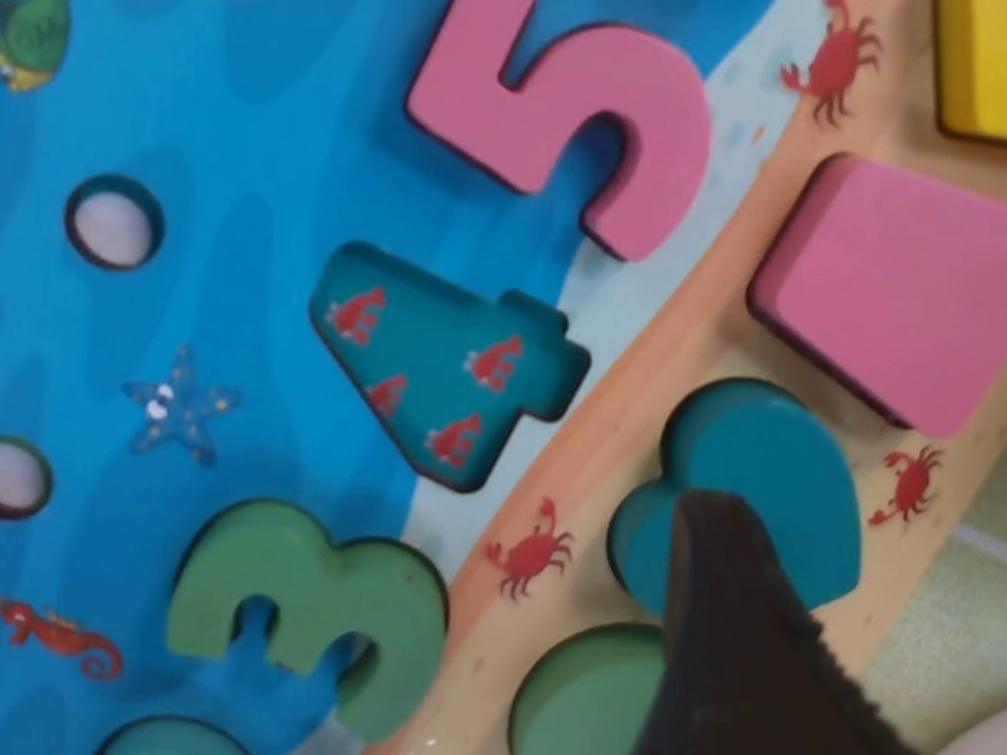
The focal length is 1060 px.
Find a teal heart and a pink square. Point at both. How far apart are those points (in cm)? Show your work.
Teal heart: pixel (739, 438), depth ≈ 14.3 cm
Pink square: pixel (908, 281), depth ≈ 14.1 cm
Offset across the image ≈ 3.0 cm
Depth offset = 14.3 - 14.1 = 0.2 cm
Straight-line distance = √(offset across the image² + depth offset²) = √(3.0² + 0.2²) = 3.0 cm
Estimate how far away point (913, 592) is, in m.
0.16
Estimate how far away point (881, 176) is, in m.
0.14
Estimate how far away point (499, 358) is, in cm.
14.9
